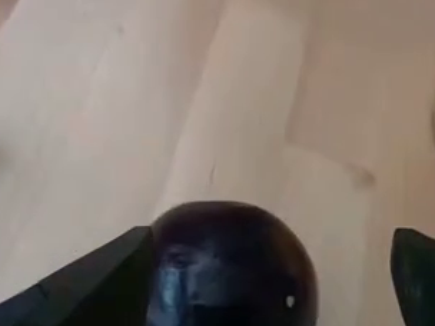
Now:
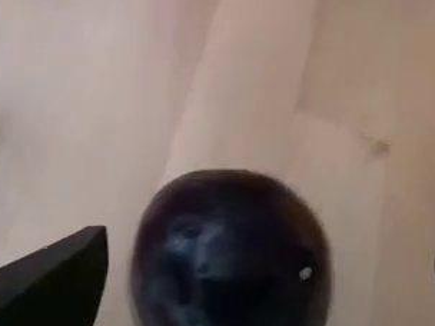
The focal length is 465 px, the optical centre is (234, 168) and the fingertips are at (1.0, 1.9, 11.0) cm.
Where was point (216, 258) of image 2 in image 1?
[207, 286]
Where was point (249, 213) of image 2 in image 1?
[237, 244]
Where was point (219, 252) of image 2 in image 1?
[210, 281]
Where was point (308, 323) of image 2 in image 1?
out of view
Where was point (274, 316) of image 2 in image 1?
out of view
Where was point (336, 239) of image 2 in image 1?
[322, 266]
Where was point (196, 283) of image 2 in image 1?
[189, 310]
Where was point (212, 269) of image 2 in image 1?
[203, 297]
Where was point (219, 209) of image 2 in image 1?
[209, 240]
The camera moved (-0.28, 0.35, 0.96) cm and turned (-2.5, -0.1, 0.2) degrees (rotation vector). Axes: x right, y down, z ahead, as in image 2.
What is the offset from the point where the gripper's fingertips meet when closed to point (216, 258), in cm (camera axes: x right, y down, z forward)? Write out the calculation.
Same point in image 1: (207, 286)
Lens distortion: small
Without the rotation = (207, 286) rotated by (2.5, 0.1, -0.2) degrees = (208, 265)
Parallax in x = 208 − 216 = -8 px, too small to triangulate
Depth ≈ 12.0 cm
Right of the camera = (x − centre x) × depth / focal length = (216 − 234) × 12.0 / 465 = -0.5 cm
Down from the camera = (y − centre y) × depth / focal length = (258 − 168) × 12.0 / 465 = 2.3 cm
From the fingertips = (right, down, depth) − fingertips = (-0.5, 2.3, 12.0) − (1.0, 1.9, 11.0) = (-1.5, 0.4, 1.0) cm
Between the fingers? maybe
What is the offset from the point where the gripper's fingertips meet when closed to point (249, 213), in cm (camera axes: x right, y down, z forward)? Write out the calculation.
Same point in image 1: (237, 244)
Lens distortion: small
Without the rotation = (237, 244) rotated by (2.5, 0.1, -0.2) degrees = (238, 223)
Parallax in x = 238 − 249 = -11 px
Pixels from centre = 238 − 234 = 4 px
Depth = (focal length × move right − pixels from centre × move ahead) / parallax = (465 × (-0.28) − 4 × 0.96) / (-11) = (-130.2 − 3.84) / (-11) = -134.04 / (-11) = 12.2 cm
Right of the camera = (x − centre x) × depth / focal length = (249 − 234) × 12.2 / 465 = 0.4 cm
Down from the camera = (y − centre y) × depth / focal length = (213 − 168) × 12.2 / 465 = 1.2 cm
From the fingertips = (right, down, depth) − fingertips = (0.4, 1.2, 12.2) − (1.0, 1.9, 11.0) = (-0.6, -0.7, 1.2) cm
Between the fingers? maybe
